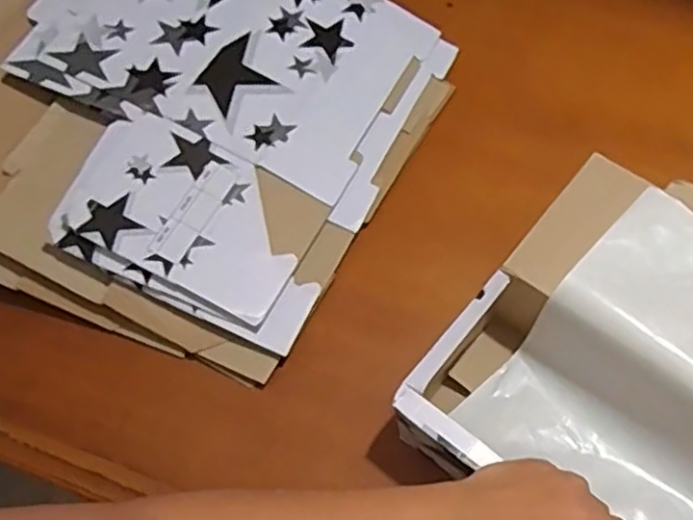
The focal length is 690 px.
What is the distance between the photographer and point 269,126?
727 millimetres

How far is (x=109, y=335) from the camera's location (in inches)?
27.21

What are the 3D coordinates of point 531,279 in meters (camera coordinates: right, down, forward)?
(0.155, 0.018, 0.559)

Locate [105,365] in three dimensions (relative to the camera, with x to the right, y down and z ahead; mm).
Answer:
(-227, 105, 680)

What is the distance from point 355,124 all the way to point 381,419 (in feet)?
1.026

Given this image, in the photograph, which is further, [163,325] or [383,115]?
[383,115]

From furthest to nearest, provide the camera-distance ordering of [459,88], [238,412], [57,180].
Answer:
[459,88] > [57,180] > [238,412]

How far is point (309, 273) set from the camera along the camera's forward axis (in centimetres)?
67.5

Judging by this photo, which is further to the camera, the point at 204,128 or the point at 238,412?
the point at 204,128

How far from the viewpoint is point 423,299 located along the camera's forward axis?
66.8 cm

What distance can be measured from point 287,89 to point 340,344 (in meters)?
0.280

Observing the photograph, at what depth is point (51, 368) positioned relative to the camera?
686 mm

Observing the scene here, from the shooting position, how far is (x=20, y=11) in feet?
2.700

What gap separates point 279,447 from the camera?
0.621 metres

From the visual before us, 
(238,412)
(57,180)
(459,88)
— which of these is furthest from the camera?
(459,88)

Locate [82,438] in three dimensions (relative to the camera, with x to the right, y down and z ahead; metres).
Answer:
(-0.242, 0.170, 0.656)

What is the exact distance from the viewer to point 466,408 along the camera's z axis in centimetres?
58.8

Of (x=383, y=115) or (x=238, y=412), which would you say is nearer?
(x=238, y=412)

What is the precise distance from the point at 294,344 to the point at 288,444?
0.305 feet

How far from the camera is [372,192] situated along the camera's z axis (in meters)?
0.719

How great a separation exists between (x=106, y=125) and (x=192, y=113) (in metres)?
0.086

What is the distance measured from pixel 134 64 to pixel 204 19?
0.305 ft

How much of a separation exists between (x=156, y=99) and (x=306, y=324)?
26.9cm
